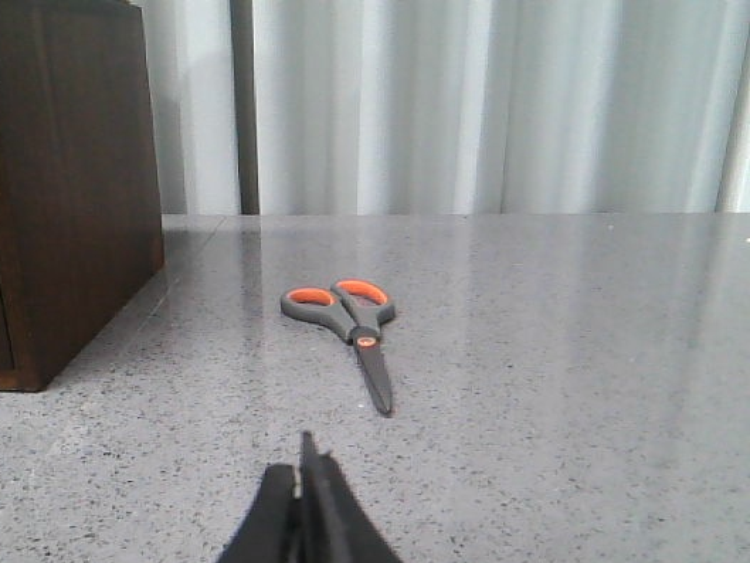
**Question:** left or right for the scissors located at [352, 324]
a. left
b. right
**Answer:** b.

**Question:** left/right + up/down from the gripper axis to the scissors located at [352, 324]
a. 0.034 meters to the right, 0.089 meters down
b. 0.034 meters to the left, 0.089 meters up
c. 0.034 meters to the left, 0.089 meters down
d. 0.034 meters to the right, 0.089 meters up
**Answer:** a.

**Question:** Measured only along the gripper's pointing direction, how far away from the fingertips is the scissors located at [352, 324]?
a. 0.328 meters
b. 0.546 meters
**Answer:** a.

